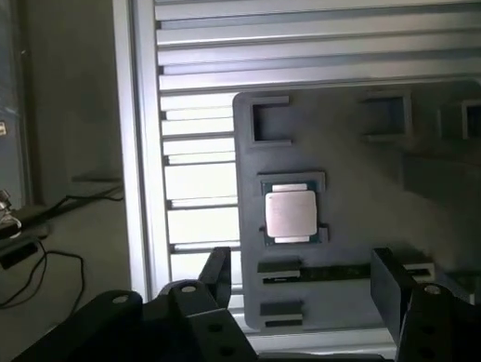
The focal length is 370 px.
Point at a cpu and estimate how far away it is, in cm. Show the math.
Pixel: (291, 213)
Endpoints: (290, 184), (292, 242)
Size in pixels = √((292 - 290)² + (242 - 184)²) = 58 px
Real size ≈ 4.9 cm
Depth = focal length × real size / size in pixels = 370 × 4.9 / 58 = 31.3 cm
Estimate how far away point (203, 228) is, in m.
0.32
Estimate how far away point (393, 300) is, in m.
0.11
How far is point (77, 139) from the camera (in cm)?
113.6
